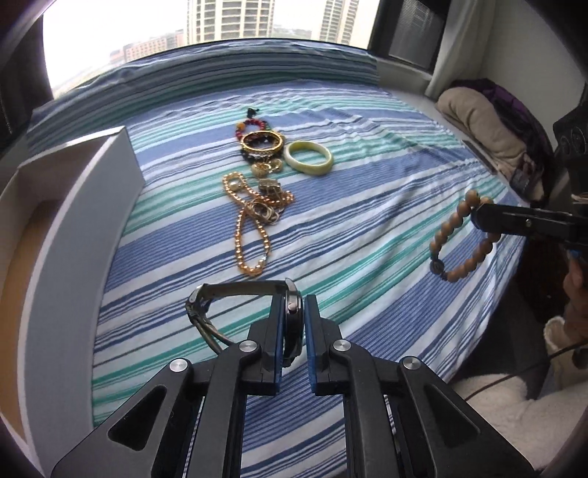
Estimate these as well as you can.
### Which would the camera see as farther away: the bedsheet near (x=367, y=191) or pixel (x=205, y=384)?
Farther: the bedsheet near (x=367, y=191)

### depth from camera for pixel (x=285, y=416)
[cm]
15.3 centimetres from the camera.

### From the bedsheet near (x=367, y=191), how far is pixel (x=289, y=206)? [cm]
About 12.1 centimetres apart.

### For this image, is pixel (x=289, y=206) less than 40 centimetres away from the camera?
yes

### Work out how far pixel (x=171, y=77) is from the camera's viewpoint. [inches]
That's 15.5 inches.

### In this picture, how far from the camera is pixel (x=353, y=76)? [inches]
About 24.9 inches.

